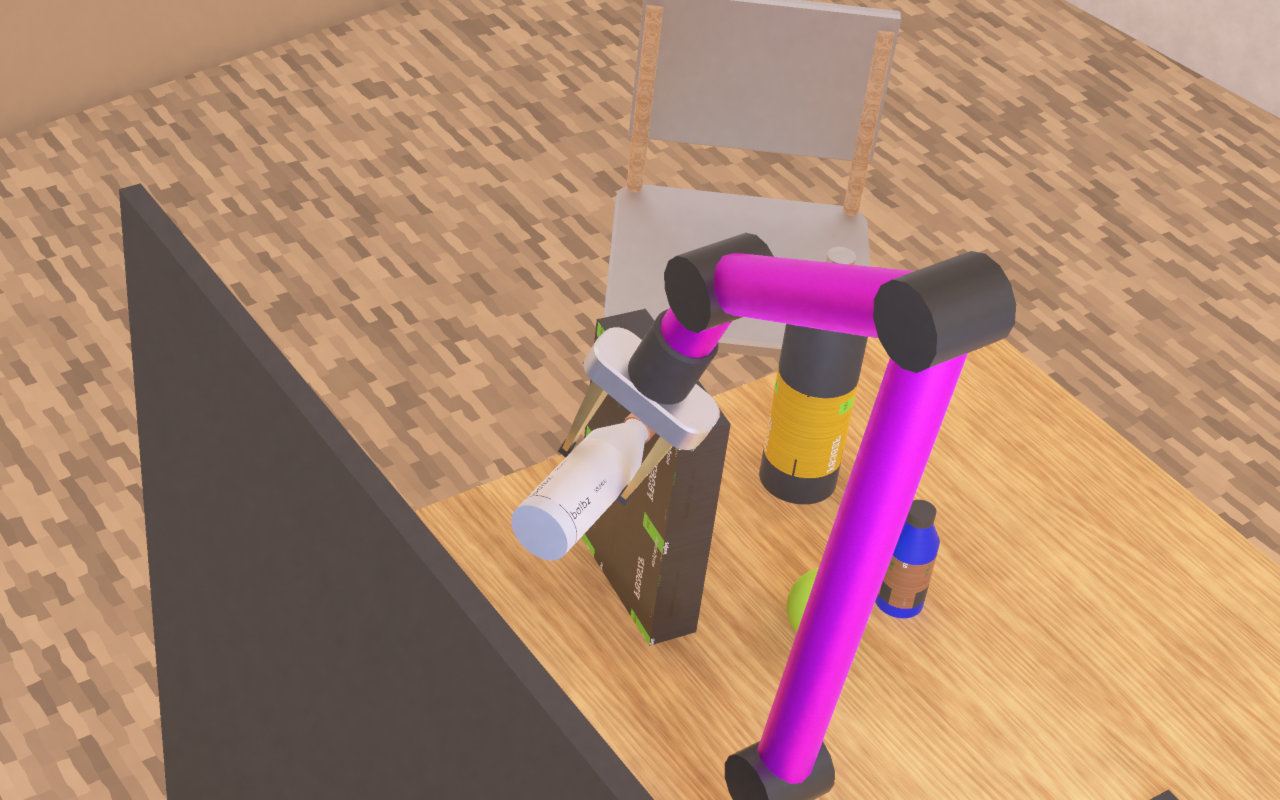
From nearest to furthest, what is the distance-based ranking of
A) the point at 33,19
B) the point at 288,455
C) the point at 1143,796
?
the point at 288,455 < the point at 1143,796 < the point at 33,19

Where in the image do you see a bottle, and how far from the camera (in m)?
(911, 564), 2.126 m

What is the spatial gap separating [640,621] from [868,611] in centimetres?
55.1

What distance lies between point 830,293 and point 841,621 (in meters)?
0.271

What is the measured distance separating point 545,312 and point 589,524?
2.226m

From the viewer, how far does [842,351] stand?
7.085ft

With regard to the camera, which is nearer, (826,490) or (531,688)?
(531,688)

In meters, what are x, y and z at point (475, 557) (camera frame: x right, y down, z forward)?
(-0.174, 0.166, 2.185)

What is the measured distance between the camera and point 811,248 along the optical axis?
3517 mm

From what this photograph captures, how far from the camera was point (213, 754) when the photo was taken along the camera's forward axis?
2.077m

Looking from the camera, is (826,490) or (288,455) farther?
(826,490)

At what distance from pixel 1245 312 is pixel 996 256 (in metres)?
0.523

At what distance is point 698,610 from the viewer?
2111 millimetres

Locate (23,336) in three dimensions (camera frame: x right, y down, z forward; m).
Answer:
(-1.147, -0.118, 3.853)

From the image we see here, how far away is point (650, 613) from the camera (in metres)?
2.089

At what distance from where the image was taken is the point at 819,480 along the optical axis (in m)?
2.279

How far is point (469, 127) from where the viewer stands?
14.880ft

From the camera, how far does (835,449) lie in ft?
7.411
